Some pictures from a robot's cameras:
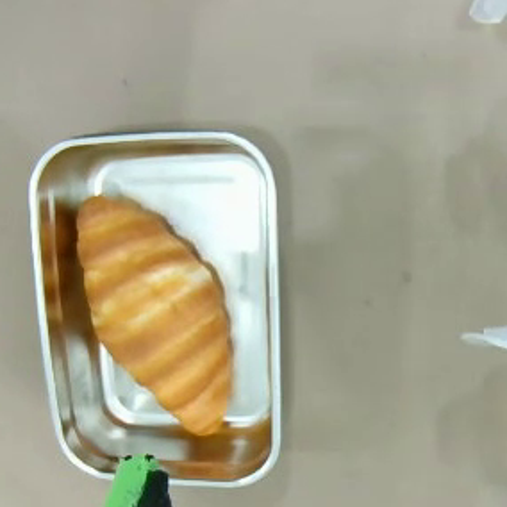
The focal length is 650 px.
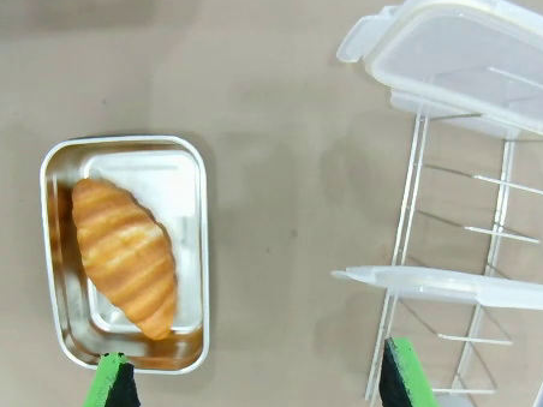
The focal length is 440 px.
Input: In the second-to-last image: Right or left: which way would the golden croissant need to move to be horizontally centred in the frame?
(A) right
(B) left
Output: (A)
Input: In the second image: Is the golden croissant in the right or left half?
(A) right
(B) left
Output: (B)
